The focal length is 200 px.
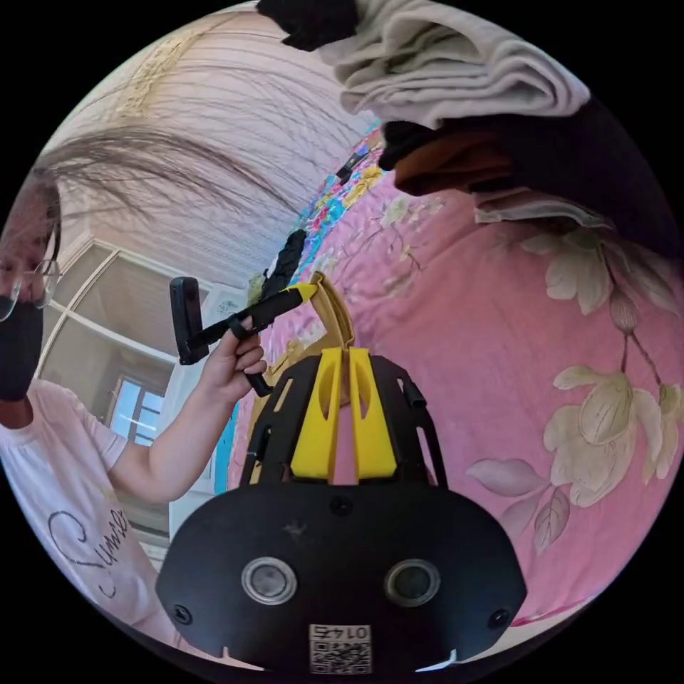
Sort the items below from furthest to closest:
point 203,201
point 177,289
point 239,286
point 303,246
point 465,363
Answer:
point 239,286 → point 203,201 → point 303,246 → point 177,289 → point 465,363

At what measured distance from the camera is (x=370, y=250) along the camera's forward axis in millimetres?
311

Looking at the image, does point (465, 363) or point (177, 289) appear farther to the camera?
point (177, 289)

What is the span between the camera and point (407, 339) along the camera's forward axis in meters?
0.202

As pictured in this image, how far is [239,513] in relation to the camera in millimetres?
39

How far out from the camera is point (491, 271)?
0.466 feet

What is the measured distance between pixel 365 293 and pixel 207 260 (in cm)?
193.4

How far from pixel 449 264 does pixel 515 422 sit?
0.162 meters

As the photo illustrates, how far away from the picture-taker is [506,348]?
120mm

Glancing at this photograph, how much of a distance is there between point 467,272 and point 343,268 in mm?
248

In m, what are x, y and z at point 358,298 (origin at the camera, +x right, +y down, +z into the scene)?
(0.022, -0.078, 0.301)

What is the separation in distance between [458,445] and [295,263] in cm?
83.7

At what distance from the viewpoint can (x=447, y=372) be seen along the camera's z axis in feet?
0.506

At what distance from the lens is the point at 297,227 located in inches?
45.76

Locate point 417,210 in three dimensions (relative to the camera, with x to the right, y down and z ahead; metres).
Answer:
(0.109, -0.205, 0.242)

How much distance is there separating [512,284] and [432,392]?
0.115m

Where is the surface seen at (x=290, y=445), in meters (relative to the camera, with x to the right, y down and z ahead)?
(-0.019, 0.034, 0.065)

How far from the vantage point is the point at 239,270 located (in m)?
1.673

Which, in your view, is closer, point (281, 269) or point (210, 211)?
point (281, 269)

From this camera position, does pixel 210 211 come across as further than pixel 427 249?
Yes

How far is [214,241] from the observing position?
54.29 inches

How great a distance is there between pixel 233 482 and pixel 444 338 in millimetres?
844

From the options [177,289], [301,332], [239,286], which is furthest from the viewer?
[239,286]
